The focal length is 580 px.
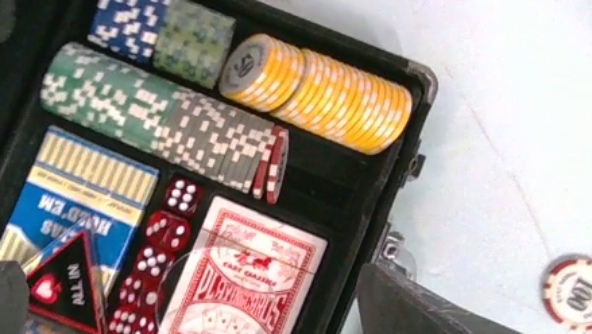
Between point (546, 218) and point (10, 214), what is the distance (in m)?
0.302

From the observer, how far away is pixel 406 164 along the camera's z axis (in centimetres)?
31.2

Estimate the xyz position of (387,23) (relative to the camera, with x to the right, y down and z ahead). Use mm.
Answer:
(51, -84, 362)

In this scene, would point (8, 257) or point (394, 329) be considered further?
point (8, 257)

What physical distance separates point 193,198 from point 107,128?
5.9cm

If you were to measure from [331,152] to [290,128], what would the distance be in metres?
0.026

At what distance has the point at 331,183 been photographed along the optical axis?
0.334m

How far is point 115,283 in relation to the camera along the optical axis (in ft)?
0.980

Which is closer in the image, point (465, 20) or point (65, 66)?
point (65, 66)

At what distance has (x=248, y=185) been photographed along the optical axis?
0.300m

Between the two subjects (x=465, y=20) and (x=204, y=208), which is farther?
(x=465, y=20)

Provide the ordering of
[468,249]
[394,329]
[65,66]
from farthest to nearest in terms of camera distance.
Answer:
1. [468,249]
2. [65,66]
3. [394,329]

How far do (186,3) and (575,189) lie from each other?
243 mm

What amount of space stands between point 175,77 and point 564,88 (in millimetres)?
225

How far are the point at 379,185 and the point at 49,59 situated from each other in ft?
0.600

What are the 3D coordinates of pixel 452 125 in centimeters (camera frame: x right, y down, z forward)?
(8.8, -2.3, 35.8)

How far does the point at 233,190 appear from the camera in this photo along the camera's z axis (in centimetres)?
31.3

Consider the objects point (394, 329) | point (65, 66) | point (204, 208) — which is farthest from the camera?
point (204, 208)

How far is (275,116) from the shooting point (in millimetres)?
317

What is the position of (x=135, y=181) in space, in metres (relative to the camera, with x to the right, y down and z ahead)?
(-0.086, 0.007, 0.301)

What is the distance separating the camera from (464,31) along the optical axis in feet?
1.203

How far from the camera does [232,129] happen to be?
0.963 ft

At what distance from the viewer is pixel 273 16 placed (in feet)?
1.041
